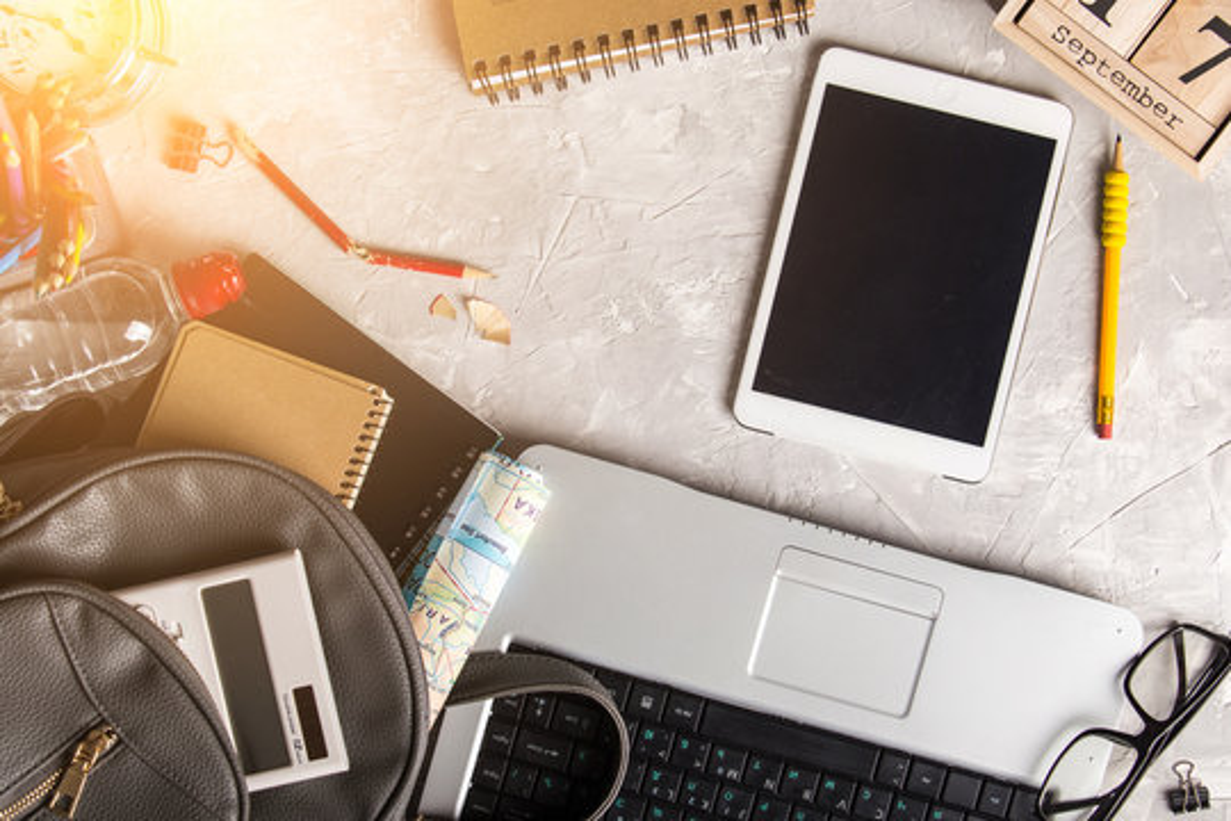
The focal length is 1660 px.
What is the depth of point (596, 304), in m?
0.862
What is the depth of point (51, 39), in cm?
80.0
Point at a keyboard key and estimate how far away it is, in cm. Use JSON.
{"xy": [789, 740], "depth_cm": 83.6}
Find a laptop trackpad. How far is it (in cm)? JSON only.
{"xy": [844, 632], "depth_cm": 84.5}
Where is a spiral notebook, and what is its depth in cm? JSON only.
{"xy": [267, 409], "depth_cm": 83.3}
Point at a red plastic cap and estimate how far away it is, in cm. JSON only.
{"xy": [208, 283], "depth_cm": 82.9}
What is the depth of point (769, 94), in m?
0.856
